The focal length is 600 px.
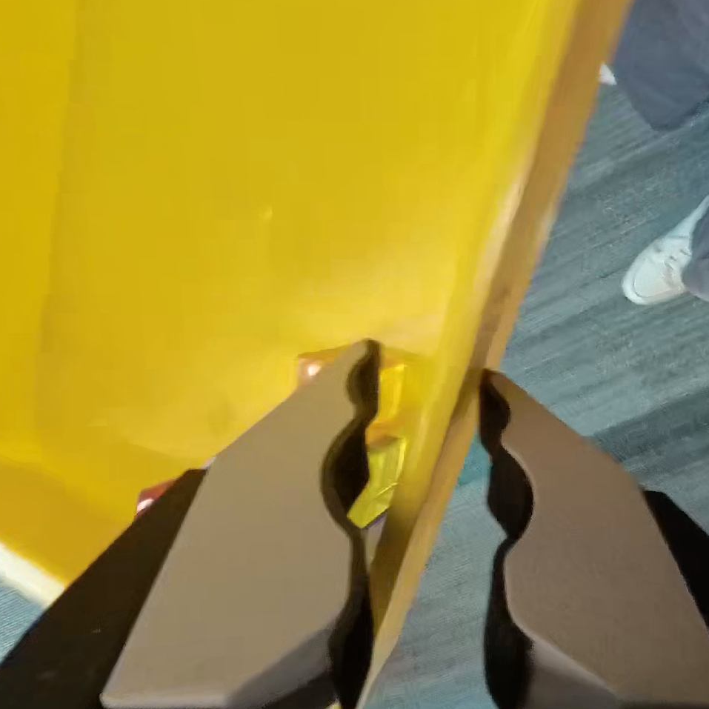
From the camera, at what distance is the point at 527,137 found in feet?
0.331

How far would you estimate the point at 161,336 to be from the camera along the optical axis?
24.9 centimetres

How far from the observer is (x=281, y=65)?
0.214 m

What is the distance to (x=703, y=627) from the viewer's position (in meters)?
0.062

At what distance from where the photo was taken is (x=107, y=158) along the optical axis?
24.8cm

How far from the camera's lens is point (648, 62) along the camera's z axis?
48.1 cm

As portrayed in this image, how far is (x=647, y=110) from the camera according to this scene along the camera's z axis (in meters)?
0.655

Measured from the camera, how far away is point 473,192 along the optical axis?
186 mm

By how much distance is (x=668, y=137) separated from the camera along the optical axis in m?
1.016
